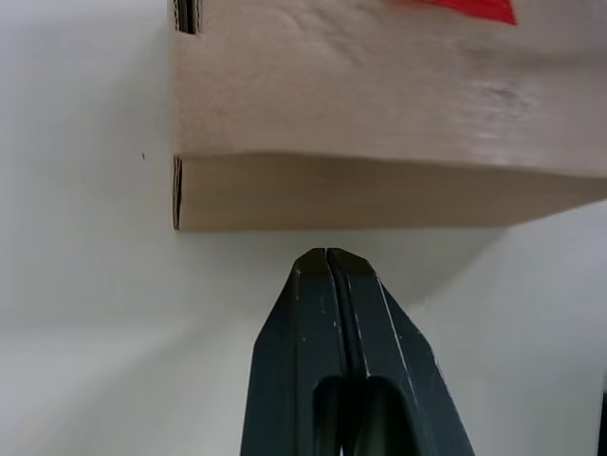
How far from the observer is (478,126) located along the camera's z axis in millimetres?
84

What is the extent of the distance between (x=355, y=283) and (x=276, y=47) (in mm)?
48

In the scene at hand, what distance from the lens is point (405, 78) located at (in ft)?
0.267

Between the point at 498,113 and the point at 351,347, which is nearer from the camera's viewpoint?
the point at 351,347

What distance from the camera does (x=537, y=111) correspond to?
0.300 ft

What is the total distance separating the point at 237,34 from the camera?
0.232ft

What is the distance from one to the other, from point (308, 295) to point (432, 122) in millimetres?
46

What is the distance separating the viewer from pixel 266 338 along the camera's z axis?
0.064 metres

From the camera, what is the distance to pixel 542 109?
92mm

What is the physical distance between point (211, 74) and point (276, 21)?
0.019 metres

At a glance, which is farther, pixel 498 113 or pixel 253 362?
pixel 498 113

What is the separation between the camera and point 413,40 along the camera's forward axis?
0.279 ft

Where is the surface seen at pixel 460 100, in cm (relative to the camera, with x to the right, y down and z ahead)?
(3.6, -2.9, 8.4)

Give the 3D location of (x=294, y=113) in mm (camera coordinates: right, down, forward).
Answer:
(-2, -21, 69)

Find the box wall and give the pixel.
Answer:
(378,180)

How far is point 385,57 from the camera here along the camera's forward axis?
3.19 inches
